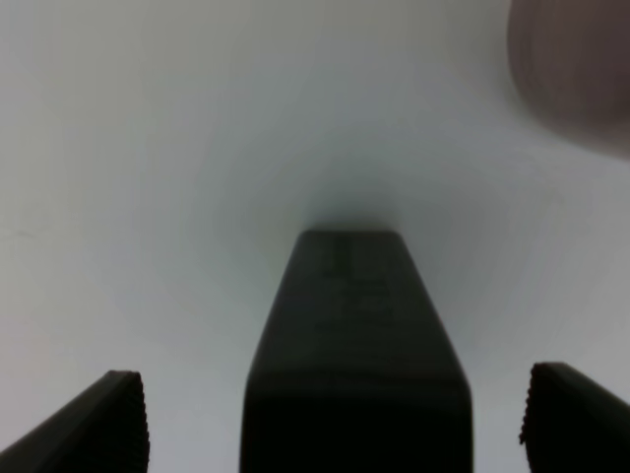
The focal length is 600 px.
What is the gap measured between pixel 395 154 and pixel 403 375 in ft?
0.308

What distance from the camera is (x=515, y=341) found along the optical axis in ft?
0.579

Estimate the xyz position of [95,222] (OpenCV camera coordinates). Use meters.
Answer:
(-0.063, -0.005, 0.169)

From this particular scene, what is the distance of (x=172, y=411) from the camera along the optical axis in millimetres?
182

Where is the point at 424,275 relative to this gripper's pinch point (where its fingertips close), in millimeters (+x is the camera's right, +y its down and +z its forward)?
(27, -20, 49)

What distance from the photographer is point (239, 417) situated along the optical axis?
0.182m

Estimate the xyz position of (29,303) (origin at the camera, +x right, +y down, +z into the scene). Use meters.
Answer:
(-0.084, 0.018, 0.175)

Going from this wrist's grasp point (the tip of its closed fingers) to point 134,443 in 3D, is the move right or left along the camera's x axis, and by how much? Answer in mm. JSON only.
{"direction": "left", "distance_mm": 38}

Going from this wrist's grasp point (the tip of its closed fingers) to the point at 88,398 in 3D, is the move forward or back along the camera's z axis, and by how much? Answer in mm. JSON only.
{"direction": "back", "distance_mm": 20}

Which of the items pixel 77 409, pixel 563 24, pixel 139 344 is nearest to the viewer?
pixel 77 409

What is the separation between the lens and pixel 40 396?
0.181m

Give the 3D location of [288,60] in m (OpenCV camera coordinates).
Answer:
(-0.008, -0.048, 0.160)

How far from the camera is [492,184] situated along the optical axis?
16.6cm

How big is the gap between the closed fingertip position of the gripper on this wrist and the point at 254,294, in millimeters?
57

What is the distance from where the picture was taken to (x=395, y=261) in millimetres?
140

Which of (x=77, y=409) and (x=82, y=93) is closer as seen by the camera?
(x=77, y=409)

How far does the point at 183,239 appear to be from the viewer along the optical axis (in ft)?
0.559

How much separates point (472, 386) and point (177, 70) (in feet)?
0.407

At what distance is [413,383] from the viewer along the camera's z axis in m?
0.081

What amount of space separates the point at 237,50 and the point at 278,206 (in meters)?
0.043

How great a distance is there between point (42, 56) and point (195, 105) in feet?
0.136

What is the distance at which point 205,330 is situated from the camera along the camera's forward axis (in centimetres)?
17.6

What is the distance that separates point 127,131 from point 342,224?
2.53 inches

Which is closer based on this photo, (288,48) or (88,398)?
(88,398)

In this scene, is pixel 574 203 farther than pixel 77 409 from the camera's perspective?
Yes

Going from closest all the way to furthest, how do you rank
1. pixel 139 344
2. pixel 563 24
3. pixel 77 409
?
pixel 77 409, pixel 563 24, pixel 139 344

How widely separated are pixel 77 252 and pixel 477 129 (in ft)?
0.385
